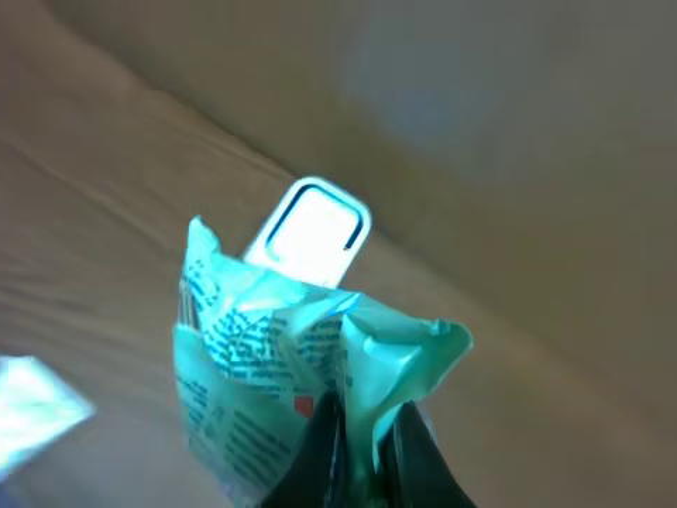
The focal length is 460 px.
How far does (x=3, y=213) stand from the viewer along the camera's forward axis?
1.502 feet

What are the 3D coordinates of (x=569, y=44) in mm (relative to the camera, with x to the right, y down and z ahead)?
(170, -154, 325)

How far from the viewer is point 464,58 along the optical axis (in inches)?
14.61

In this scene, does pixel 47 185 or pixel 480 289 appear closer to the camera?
pixel 47 185

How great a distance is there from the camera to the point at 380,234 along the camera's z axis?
1.831ft

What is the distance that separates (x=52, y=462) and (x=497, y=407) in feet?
1.372

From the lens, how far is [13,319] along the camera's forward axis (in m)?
0.417

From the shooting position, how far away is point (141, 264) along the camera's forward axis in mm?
469

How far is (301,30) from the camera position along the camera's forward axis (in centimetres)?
43.0

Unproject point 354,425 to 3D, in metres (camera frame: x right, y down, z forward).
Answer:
(0.003, 0.030, 0.080)

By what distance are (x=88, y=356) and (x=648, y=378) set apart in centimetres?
60.3

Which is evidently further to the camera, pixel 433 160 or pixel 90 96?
pixel 90 96

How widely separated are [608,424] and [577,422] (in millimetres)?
44

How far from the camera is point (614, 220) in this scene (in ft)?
1.325

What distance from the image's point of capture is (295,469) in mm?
64

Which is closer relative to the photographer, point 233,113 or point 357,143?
point 357,143

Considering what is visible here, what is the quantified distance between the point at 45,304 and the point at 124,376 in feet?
0.326

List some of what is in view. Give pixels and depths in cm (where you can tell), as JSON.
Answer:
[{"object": "green packet", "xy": [271, 352]}, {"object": "white scanner", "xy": [313, 225], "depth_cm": 45.1}]
